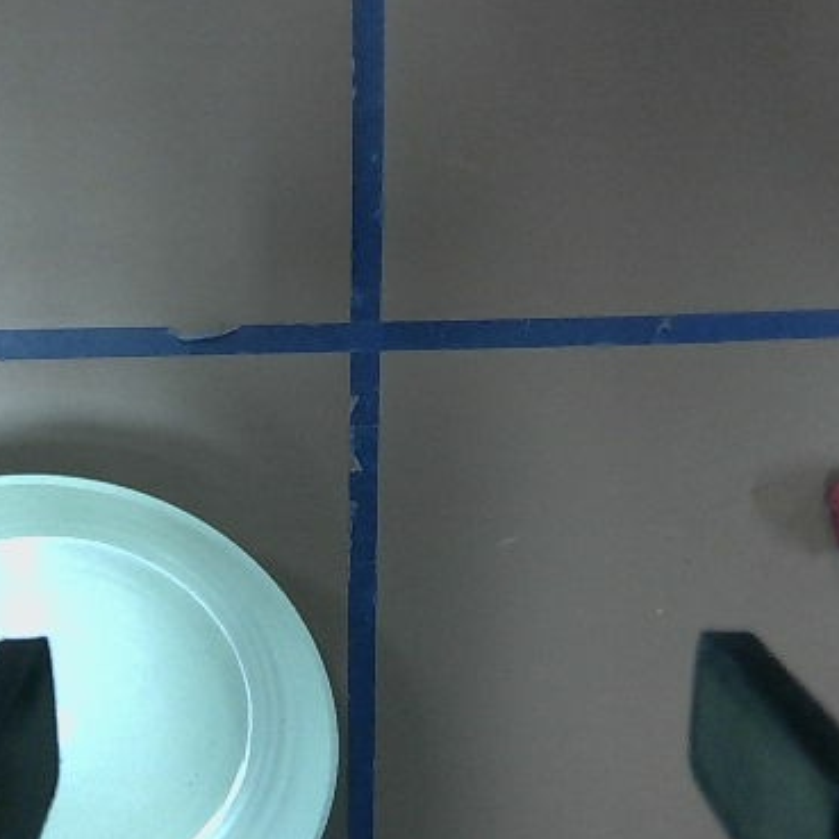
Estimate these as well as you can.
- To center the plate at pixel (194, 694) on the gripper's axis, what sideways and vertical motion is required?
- 51 mm left, 103 mm down
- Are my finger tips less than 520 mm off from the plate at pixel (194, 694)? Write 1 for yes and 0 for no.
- 1
